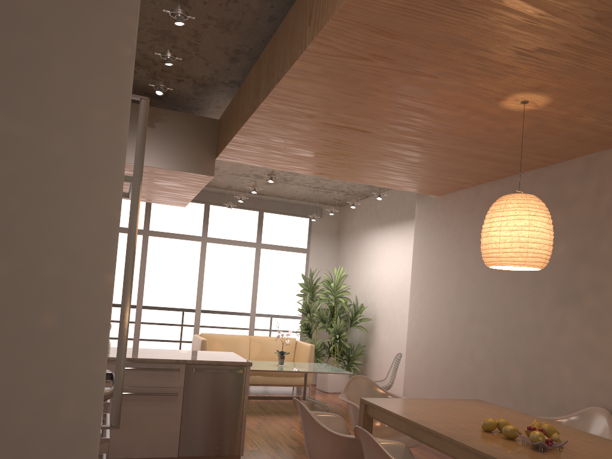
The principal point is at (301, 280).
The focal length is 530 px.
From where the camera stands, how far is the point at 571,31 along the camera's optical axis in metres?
2.43

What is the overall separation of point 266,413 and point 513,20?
539 centimetres

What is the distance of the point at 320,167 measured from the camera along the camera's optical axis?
17.1 ft

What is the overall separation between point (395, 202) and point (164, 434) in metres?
5.51

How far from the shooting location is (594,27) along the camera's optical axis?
2.38m

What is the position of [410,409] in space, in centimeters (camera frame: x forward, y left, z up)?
(346, -71, -84)

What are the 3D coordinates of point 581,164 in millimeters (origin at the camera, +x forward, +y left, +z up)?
(4224, -2240, 930)

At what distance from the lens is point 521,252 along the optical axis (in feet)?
9.92

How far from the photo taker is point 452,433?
285cm

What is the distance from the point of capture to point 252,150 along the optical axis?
15.7 ft

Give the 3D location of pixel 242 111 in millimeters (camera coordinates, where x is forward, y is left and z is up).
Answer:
(4183, 469, 1342)

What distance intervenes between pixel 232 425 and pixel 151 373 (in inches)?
32.6

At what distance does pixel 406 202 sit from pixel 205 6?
16.8ft

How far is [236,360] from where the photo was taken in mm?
4612

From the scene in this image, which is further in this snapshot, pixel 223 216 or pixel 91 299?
pixel 223 216

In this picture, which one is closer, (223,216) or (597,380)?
(597,380)

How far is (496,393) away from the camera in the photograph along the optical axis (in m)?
4.90

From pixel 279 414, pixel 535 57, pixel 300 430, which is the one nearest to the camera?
pixel 535 57

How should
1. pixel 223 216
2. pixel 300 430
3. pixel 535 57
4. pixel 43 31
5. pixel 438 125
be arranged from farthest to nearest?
1. pixel 223 216
2. pixel 300 430
3. pixel 438 125
4. pixel 535 57
5. pixel 43 31

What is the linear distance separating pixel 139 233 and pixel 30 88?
865cm

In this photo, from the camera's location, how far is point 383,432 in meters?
4.40

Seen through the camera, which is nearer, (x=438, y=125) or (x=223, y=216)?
(x=438, y=125)

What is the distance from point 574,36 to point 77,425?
2.67m
